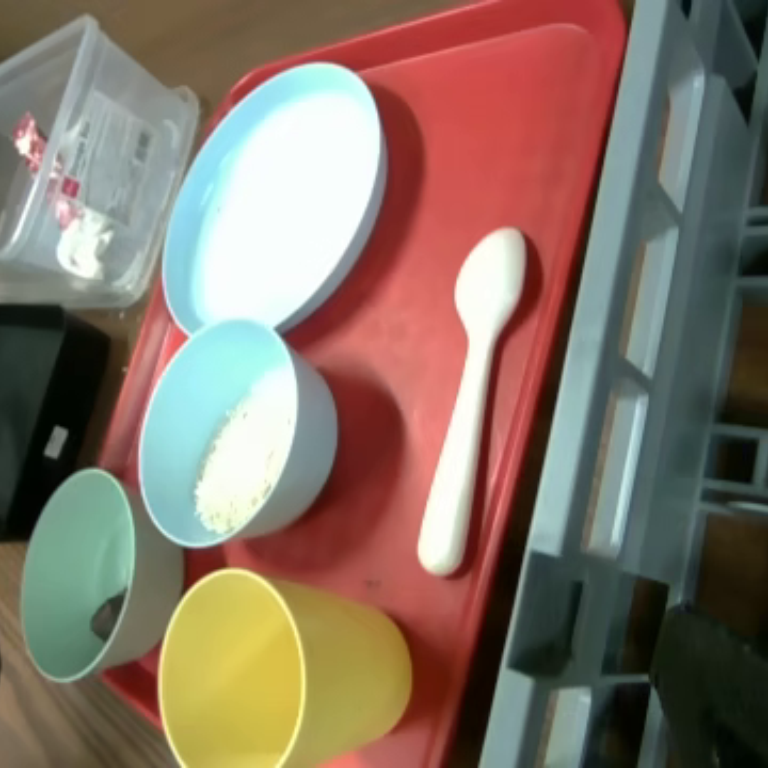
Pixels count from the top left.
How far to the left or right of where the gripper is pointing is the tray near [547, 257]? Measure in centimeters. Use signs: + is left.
-9.5
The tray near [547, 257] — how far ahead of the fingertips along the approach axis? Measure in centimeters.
22.7
